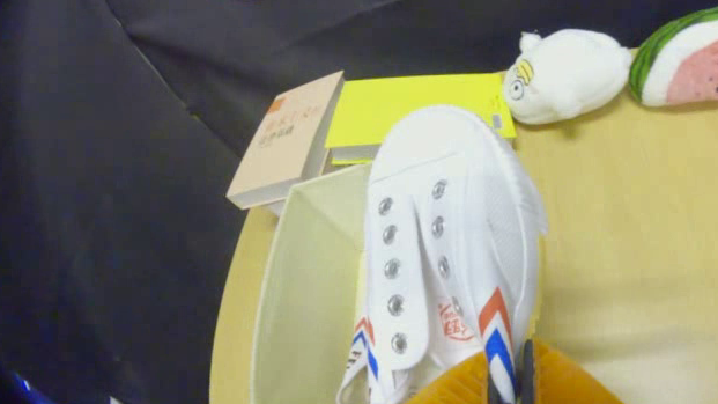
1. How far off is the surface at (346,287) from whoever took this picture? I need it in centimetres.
30.0 centimetres.
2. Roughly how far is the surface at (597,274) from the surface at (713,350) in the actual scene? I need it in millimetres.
97 millimetres.
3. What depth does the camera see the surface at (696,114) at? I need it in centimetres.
20.7 centimetres.
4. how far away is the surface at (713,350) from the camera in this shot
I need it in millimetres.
121 millimetres.
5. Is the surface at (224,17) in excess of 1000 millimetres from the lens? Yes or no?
No.
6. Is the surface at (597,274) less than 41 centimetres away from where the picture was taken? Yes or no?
Yes.
